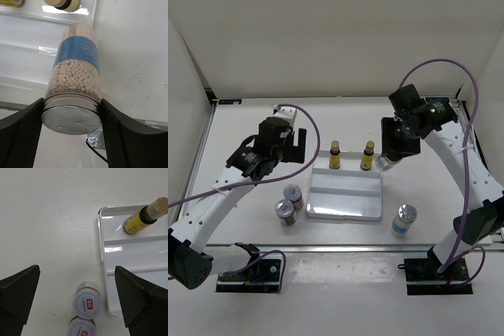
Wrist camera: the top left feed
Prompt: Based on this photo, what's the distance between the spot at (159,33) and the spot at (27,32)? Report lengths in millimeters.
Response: Somewhere around 320 mm.

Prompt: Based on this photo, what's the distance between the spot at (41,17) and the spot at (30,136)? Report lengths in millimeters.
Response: Somewhere around 300 mm.

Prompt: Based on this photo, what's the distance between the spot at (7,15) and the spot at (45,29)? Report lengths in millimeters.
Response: Somewhere around 96 mm.

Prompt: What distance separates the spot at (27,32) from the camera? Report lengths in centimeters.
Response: Maybe 34.0 cm.

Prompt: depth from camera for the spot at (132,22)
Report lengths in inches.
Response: Roughly 12.6 in.

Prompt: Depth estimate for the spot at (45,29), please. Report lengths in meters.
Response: Somewhere near 0.334 m.

